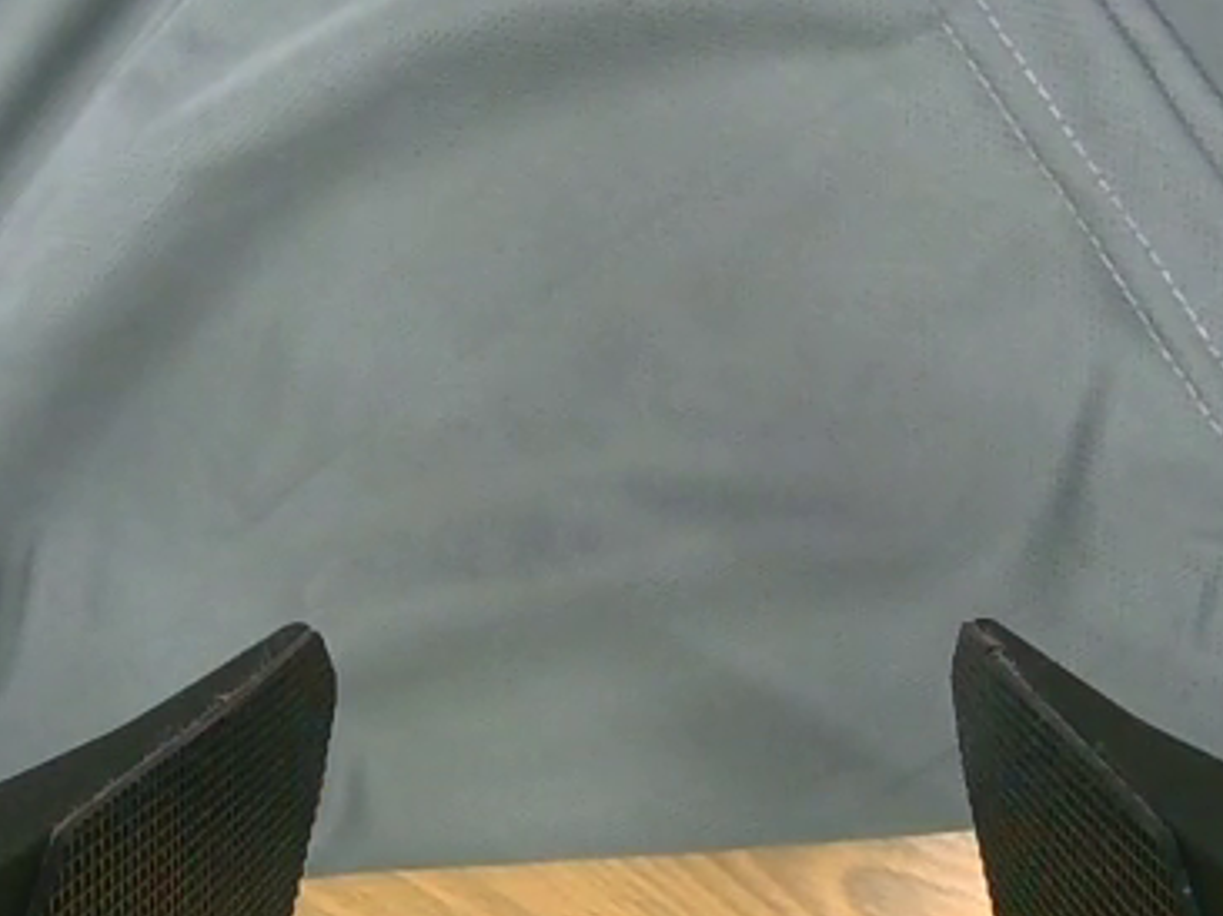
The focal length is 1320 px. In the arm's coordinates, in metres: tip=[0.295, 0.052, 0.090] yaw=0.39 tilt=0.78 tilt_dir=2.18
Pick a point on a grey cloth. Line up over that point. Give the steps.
Grey cloth: at (629, 195)
Where the gripper would land: (745, 540)
Error right in the picture ~ -0.020 m
Error up in the picture ~ 0.058 m
Picture right, in the arm's axes = (cos(yaw), sin(yaw)) = (cos(0.39), sin(0.39)) = (0.925, 0.380)
Picture up, in the arm's axes = (-sin(yaw), cos(yaw)) = (-0.380, 0.925)
Move = error right * picture right + error up * picture up = -0.020 * (0.925, 0.380) + 0.058 * (-0.380, 0.925) = (-0.041, 0.046) m
Goal = tip + move = (0.295, 0.052) + (-0.041, 0.046) = (0.254, 0.098) m
Distance to move = sqrt((-0.041)**2 + 0.046**2) = 0.062 m
Lined up to begin with (within 0.02 m)? 0.062 >= 0.02, so no
